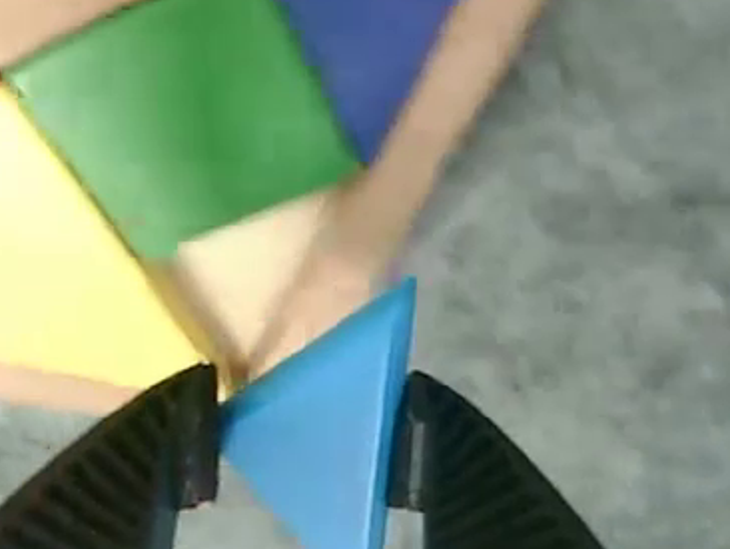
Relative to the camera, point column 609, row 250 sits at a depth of 16.4 centimeters.
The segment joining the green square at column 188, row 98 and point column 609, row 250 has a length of 8.1 centimeters.
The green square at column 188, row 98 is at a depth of 12.3 centimeters.
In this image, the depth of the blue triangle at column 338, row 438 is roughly 11.7 centimeters.
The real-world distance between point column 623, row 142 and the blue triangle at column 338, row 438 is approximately 7.0 centimeters.
